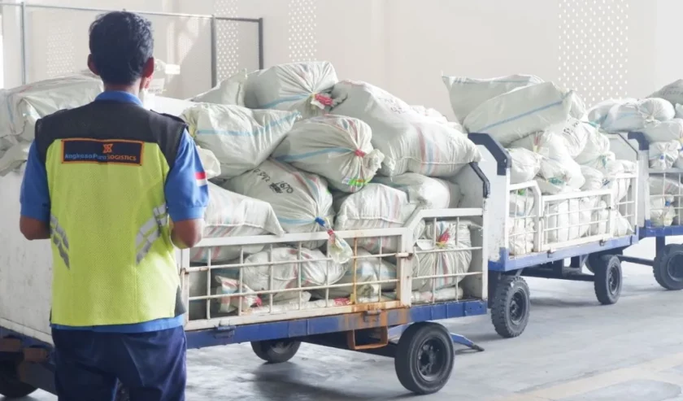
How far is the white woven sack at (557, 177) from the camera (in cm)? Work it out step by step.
Edges: (536, 179), (585, 179)
Actual span ≈ 32.7 cm
Apparent span = 585 - 536 = 49 px
Focal length ≈ 890 px
Distance = focal length · actual span / apparent span = 890 · 32.7 / 49 = 593.9 cm
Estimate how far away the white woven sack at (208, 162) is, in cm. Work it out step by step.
Edges: (198, 145), (211, 179)
Actual span ≈ 13.9 cm
Apparent span = √((211 - 198)² + (179 - 145)²) = 36 px
Distance = focal length · actual span / apparent span = 890 · 13.9 / 36 = 343.6 cm
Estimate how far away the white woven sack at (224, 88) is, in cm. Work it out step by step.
Edges: (190, 99), (243, 98)
Actual span ≈ 25.7 cm
Apparent span = √((243 - 190)² + (99 - 98)²) = 53 px
Distance = focal length · actual span / apparent span = 890 · 25.7 / 53 = 431.6 cm
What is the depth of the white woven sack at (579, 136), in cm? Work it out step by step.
Edges: (588, 121), (570, 155)
Actual span ≈ 28.2 cm
Apparent span = √((588 - 570)² + (155 - 121)²) = 38 px
Distance = focal length · actual span / apparent span = 890 · 28.2 / 38 = 660.5 cm
